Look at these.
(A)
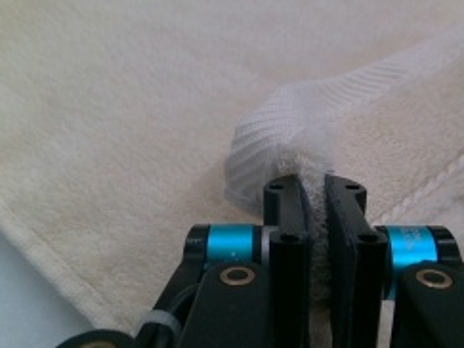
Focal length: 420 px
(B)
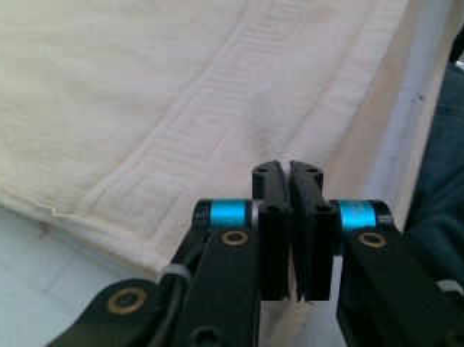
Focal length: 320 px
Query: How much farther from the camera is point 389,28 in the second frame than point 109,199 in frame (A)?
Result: 75 mm.
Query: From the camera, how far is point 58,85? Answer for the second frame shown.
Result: 216 mm.
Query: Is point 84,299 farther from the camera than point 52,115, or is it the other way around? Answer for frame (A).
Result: Point 52,115.
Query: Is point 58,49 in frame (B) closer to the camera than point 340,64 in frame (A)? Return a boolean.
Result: False
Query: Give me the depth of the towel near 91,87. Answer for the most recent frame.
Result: 213 mm.
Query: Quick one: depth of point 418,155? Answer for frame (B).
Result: 167 mm.
